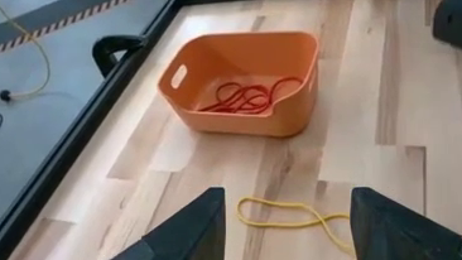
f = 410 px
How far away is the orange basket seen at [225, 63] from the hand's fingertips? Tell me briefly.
The distance separating the orange basket seen at [225, 63] from the fingertips is 375 millimeters.

